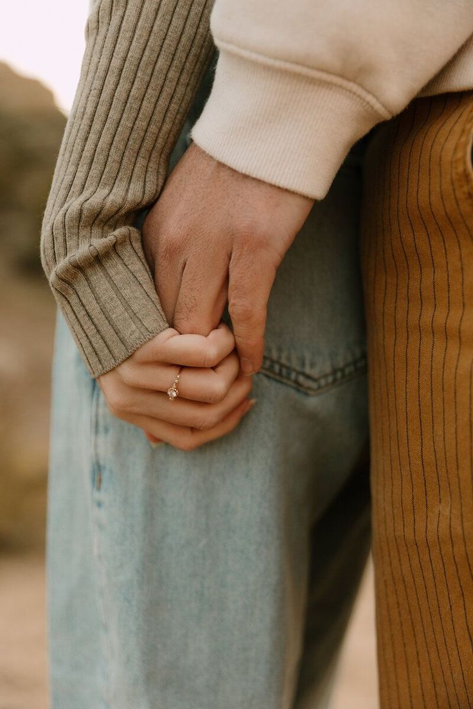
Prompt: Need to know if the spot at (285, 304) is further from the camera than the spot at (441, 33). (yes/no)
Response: Yes.

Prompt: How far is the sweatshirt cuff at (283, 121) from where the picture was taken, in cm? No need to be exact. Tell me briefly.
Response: That's 60 cm.

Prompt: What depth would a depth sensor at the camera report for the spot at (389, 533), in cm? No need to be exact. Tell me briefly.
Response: Close to 66 cm.

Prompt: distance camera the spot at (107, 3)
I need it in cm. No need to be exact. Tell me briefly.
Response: I'd say 63 cm.

